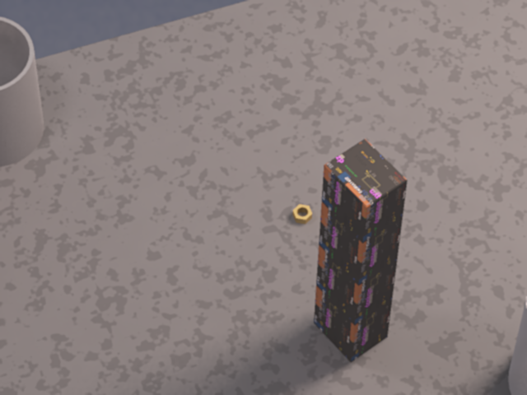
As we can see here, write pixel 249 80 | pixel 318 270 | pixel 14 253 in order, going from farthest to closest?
pixel 249 80 → pixel 14 253 → pixel 318 270

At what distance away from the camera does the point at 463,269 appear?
56.72 inches

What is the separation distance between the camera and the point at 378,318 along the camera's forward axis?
136.9 centimetres

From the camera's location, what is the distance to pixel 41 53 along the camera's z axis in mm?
2741

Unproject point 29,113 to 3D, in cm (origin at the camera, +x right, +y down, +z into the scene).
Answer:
(-17.8, -6.4, 146.1)

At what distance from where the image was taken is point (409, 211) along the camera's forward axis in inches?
57.90

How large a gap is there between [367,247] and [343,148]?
0.241m

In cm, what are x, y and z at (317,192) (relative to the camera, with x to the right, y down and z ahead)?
(4.1, -0.3, 147.9)

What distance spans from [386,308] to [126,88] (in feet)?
1.008

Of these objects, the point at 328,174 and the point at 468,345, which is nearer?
the point at 328,174

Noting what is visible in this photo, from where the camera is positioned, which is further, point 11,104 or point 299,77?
point 299,77

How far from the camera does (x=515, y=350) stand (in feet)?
4.448

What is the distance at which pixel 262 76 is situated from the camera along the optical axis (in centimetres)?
154.4

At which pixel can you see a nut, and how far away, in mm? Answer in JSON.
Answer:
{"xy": [305, 210], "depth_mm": 1466}

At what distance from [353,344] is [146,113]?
0.276 m

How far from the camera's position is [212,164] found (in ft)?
4.899

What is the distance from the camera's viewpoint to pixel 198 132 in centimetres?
151.1
